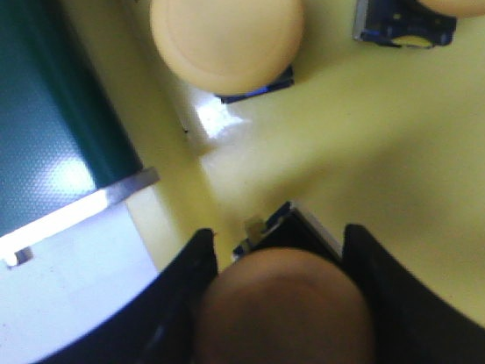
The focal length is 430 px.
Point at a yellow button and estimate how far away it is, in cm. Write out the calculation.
Location: (226, 10)
Endpoints: (151, 19), (303, 19)
Apparent span = 303 - 151 = 152 px
Physical span: about 3.8 cm
Depth = focal length * physical span / apparent span = 430 * 3.8 / 152 = 10.8 cm
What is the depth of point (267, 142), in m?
0.185
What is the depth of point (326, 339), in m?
0.082
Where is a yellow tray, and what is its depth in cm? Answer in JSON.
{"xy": [431, 148], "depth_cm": 18.6}
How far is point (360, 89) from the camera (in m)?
0.184
